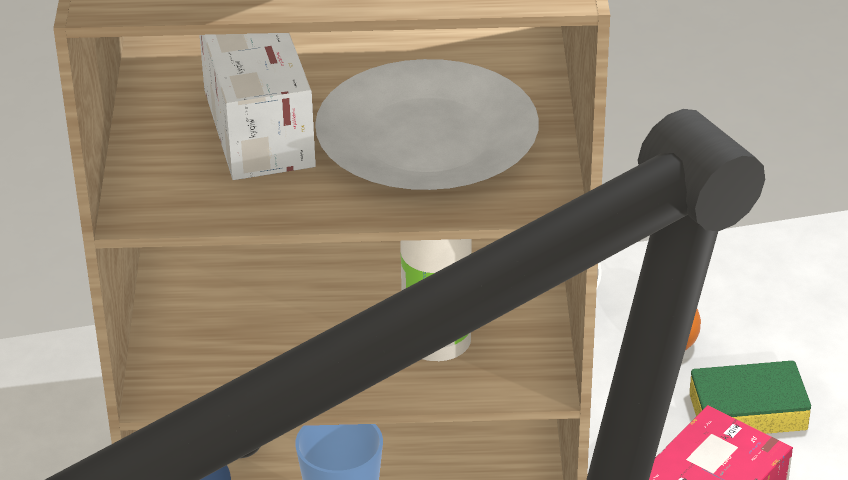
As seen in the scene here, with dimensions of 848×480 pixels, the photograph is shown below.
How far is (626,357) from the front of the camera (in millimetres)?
1482

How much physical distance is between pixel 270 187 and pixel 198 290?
23.3 centimetres

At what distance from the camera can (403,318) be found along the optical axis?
1321 millimetres

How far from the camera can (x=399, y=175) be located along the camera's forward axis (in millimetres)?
1702

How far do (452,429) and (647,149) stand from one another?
688mm

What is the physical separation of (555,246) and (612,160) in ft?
7.68

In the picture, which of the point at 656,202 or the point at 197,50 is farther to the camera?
the point at 197,50

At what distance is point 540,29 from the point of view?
1881mm

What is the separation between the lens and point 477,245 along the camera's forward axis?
195.7 centimetres

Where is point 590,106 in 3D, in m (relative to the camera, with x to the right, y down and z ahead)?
(0.124, -0.100, 1.626)

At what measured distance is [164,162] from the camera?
173.7 cm

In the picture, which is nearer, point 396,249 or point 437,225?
point 437,225

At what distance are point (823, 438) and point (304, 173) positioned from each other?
0.62 metres

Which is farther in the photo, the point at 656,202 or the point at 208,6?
the point at 208,6

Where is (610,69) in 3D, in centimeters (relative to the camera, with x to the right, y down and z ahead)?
(33.4, -30.5, 389.3)

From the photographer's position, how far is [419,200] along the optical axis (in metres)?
1.70

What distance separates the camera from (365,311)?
133.1cm
